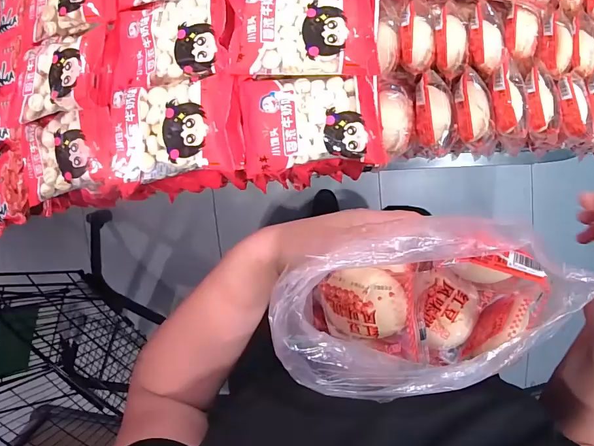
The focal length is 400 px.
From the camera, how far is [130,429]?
30.7cm

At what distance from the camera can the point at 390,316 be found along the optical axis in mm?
255

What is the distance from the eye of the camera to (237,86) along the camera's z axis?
309 mm

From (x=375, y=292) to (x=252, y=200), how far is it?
1278 millimetres

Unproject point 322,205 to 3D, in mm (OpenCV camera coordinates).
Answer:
(90, -62, 1436)

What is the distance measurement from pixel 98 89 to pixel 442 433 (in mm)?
372

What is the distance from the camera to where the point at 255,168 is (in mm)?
311

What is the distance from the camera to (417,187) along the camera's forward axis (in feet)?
4.585

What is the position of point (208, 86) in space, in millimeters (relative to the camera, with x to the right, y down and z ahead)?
(-71, -102, 291)

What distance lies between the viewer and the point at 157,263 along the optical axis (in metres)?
1.549

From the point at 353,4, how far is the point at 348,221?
17.1 centimetres

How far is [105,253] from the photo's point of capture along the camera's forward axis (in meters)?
1.512

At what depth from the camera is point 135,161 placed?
289 millimetres

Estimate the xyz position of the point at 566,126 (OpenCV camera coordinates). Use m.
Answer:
(0.275, -0.102, 0.338)

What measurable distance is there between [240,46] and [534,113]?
28.9cm

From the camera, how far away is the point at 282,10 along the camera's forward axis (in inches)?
10.59
